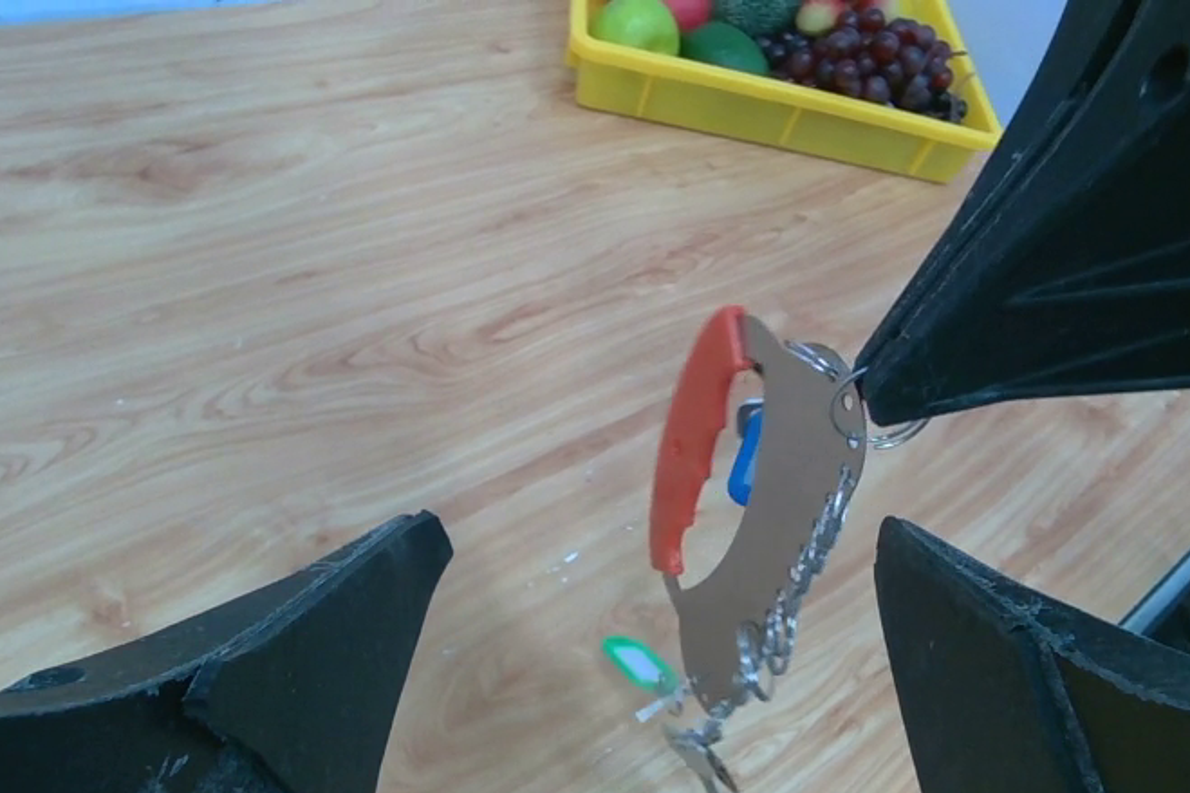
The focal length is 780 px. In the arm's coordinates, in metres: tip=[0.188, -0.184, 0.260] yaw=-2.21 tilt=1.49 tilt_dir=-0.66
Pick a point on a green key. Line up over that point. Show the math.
Green key: pixel (641, 663)
Spot straight below the gripper: (511, 784)
Gap right in the image: about 0.060 m
Gap up in the image: about 0.061 m
Image right, in the arm's axes = (cos(yaw), sin(yaw)) = (cos(-2.21), sin(-2.21)) = (-0.597, -0.803)
Image up, in the arm's axes = (-sin(yaw), cos(yaw)) = (0.803, -0.597)
Move = gap right * image right + gap up * image up = 0.060 * (-0.597, -0.803) + 0.061 * (0.803, -0.597) = (0.013, -0.085) m
Target = tip + move = (0.188, -0.184) + (0.013, -0.085) = (0.201, -0.269) m
Length of the move = sqrt(0.013^2 + (-0.085)^2) = 0.086 m
Lined up already (within 0.02 m)? 0.086 >= 0.02, so no
